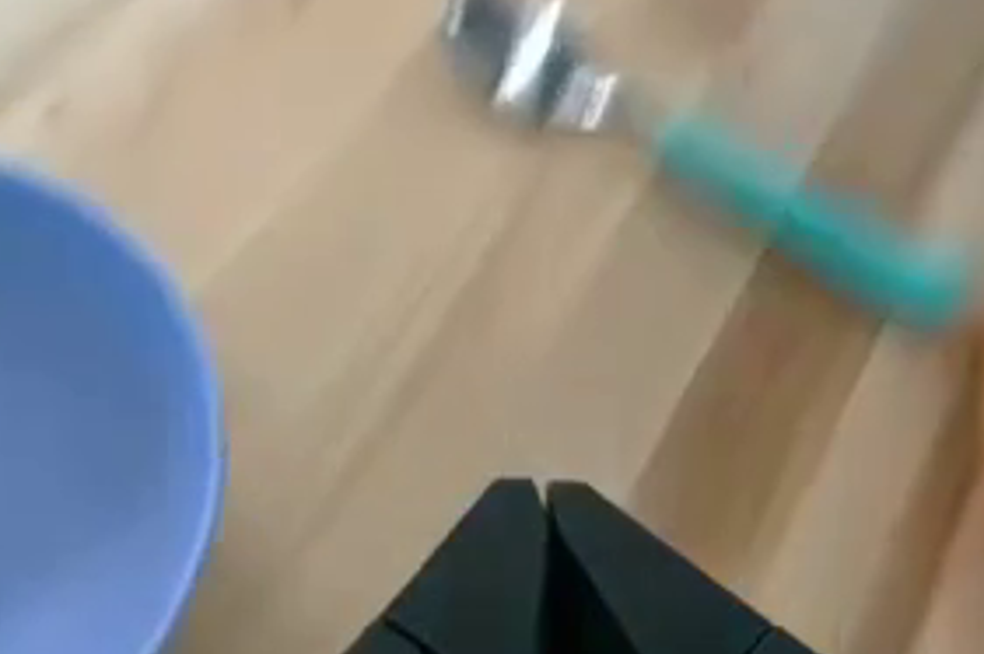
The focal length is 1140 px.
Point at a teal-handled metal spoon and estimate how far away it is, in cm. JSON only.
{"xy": [506, 29], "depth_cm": 39.5}
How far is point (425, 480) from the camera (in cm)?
31.6
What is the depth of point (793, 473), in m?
0.334
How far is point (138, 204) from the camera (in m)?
0.344
